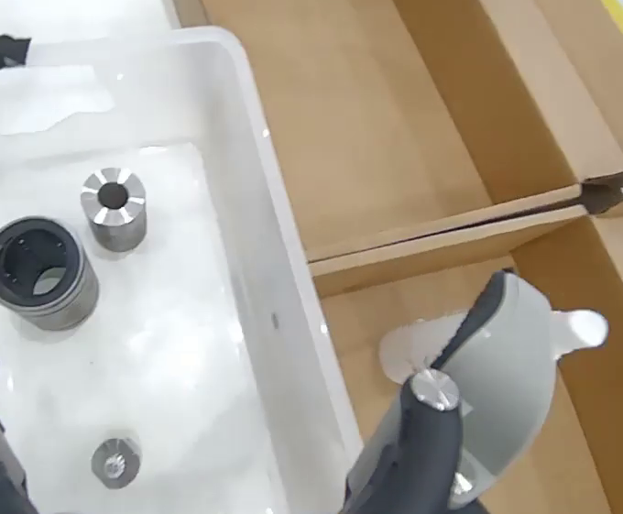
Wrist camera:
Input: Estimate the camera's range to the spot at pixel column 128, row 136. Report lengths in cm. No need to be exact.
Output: 29 centimeters
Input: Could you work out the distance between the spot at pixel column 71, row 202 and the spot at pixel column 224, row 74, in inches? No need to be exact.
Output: 5 inches
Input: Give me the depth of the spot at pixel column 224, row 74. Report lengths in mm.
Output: 251 millimeters
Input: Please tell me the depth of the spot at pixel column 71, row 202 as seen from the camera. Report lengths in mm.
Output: 278 millimeters
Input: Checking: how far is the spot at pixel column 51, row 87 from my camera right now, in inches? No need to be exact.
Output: 9 inches
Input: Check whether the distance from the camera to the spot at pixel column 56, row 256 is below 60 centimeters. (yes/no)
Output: yes
